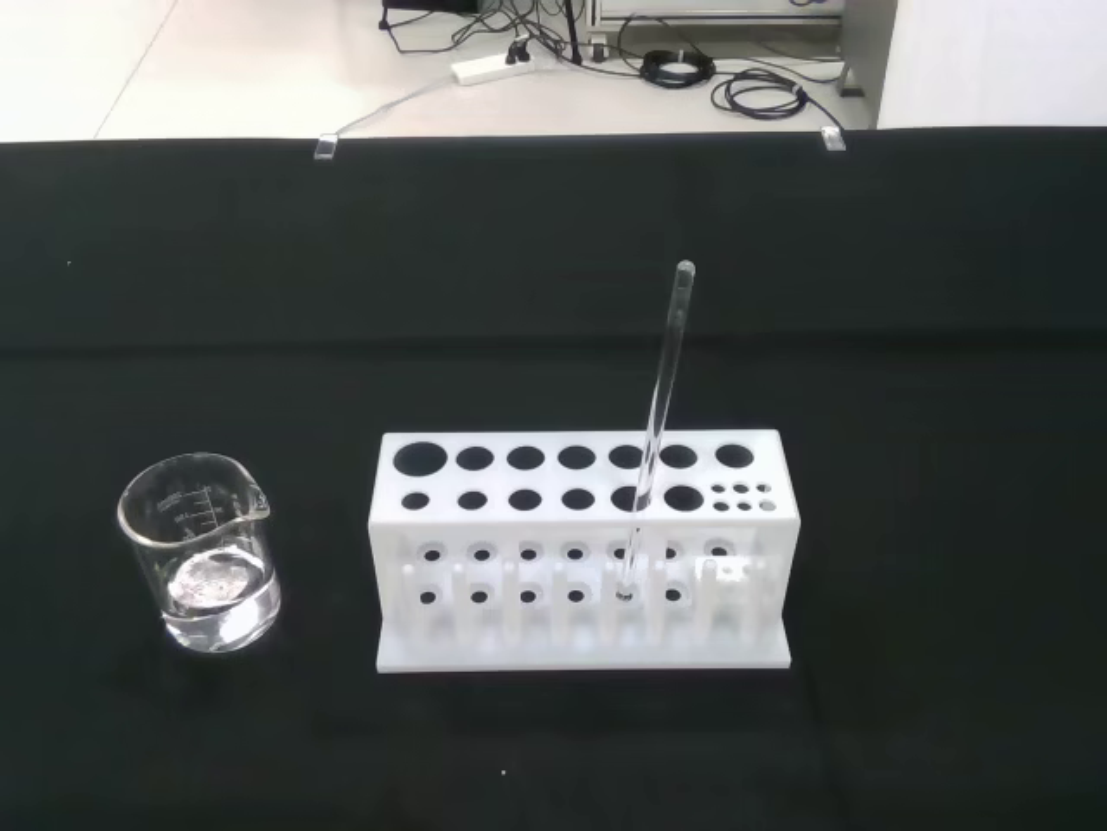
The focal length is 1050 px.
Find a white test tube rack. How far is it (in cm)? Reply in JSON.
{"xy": [497, 528], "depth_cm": 55.8}
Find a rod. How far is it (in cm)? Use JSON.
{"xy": [685, 272], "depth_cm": 45.1}
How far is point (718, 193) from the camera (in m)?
0.986
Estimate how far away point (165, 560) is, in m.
0.547
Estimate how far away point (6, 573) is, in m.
0.643
